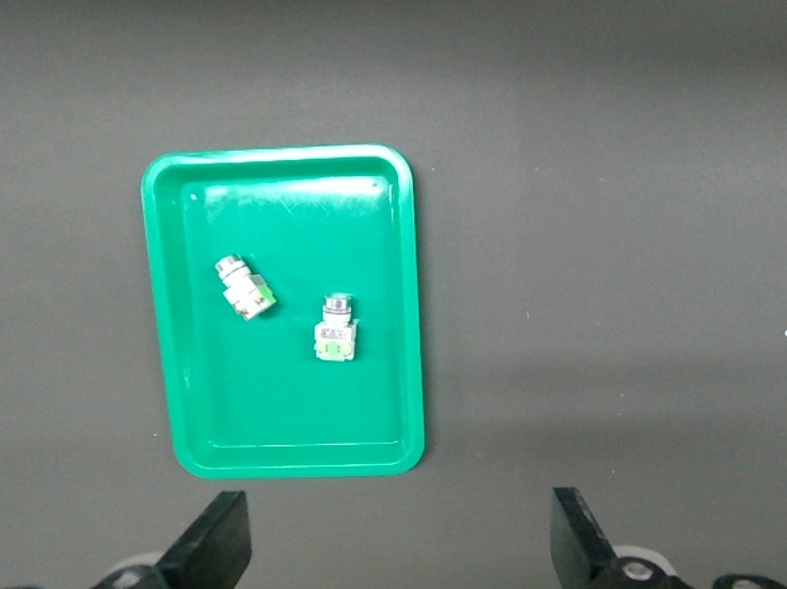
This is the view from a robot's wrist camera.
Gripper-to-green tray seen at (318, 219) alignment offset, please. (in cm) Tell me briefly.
I'd say 10.9 cm left and 13.9 cm up.
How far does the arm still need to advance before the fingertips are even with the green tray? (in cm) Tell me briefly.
Around 37.8 cm forward.
